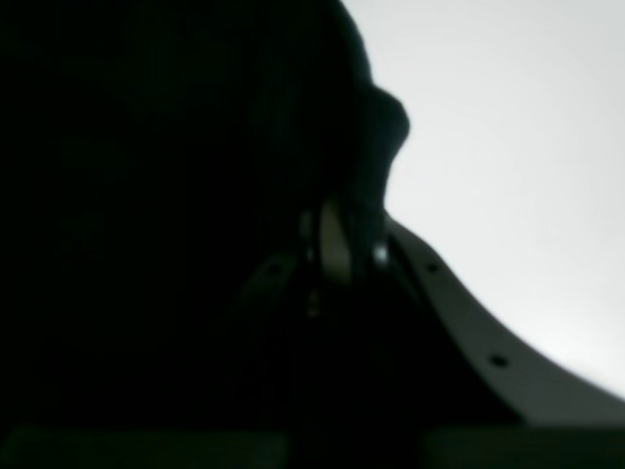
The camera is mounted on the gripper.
> Roughly how far is the dark t-shirt at (132,163) from the surface at (208,87) in the actual scene?
A: 4.1 centimetres
B: 2.4 centimetres
A
> What is the true 3D distance from the surface at (440,232) to the surface at (560,135)?
A: 12.1 centimetres
B: 6.0 centimetres
C: 24.5 centimetres
D: 49.8 centimetres
B
> what depth is the dark t-shirt at (132,163) at
A: 53.6 centimetres
B: 14.3 centimetres
C: 27.7 centimetres
B
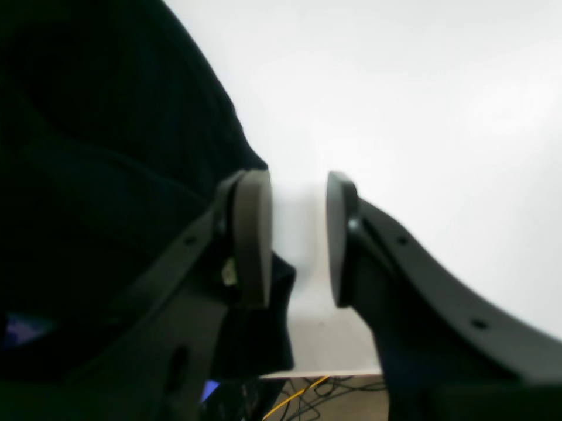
> Roughly how far is the surface at (318,37) from the surface at (473,37) in the actual scene?
A: 2.9 centimetres
B: 1.3 centimetres
C: 6.4 centimetres
D: 13.9 centimetres
C
> What is the true 3D distance from the surface at (303,309) to the surface at (319,27)?
A: 22.2 centimetres
B: 13.7 centimetres
C: 35.9 centimetres
D: 58.1 centimetres
B
> what depth is the surface at (303,309) at
A: 16.9 centimetres
B: 8.9 centimetres
A
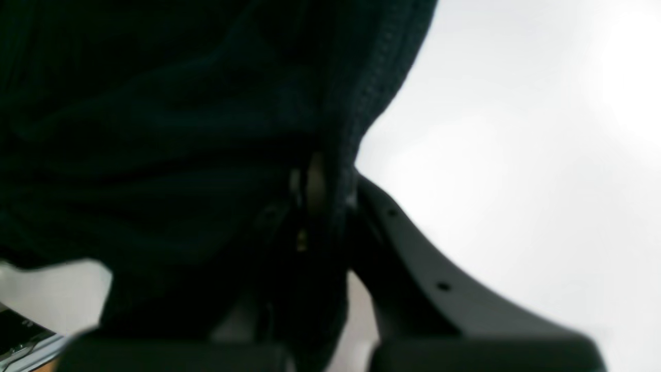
> Roughly how far is the surface at (556,226) from the surface at (505,319) in the actual scene?
A: 7.7 centimetres
B: 33.3 centimetres
C: 3.7 centimetres
D: 16.0 centimetres
D
> What is the true 3D distance from the surface at (437,279) to the surface at (447,319) (cm)?
1.0 centimetres
> what depth is the surface at (447,319) at
A: 7.3 centimetres
B: 3.1 centimetres
C: 4.8 centimetres
C
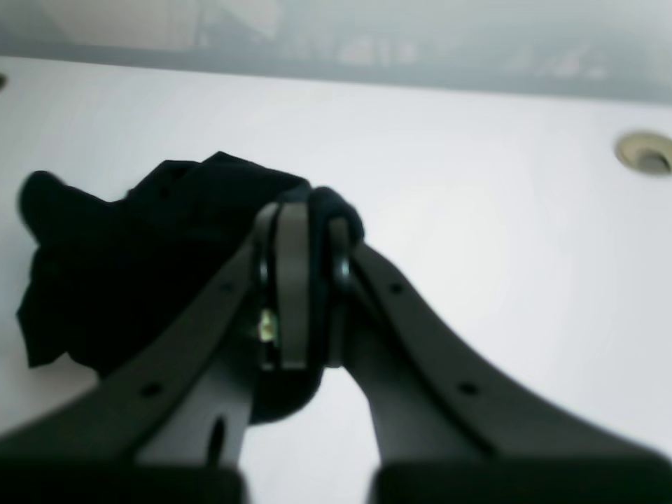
> Roughly how far is the surface at (192,375) from the surface at (638,255) in the actual scene?
A: 88.3 centimetres
B: 44.4 centimetres
C: 22.3 centimetres
D: 11.2 centimetres
B
> What is the true 3D distance from the surface at (291,480) to the surface at (649,330)?
A: 32.7 centimetres
B: 277.6 centimetres
C: 136.1 centimetres
D: 66.8 centimetres
A
> what depth is the surface at (535,359) at
A: 18.3 centimetres
B: 62.0 centimetres
C: 9.9 centimetres
D: 33.7 centimetres
D
